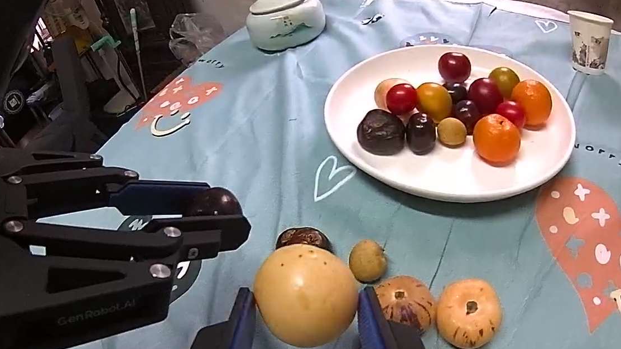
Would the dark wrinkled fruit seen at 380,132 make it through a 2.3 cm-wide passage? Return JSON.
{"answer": false}
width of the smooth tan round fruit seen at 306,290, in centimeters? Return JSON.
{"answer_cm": 3.6}
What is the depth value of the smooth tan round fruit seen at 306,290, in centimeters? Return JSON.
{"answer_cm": 10.6}
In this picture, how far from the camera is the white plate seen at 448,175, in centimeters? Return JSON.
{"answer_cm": 27.8}
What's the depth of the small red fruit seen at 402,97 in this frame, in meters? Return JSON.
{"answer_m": 0.296}
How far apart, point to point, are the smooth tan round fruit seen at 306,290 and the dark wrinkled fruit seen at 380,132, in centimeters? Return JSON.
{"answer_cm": 22.3}
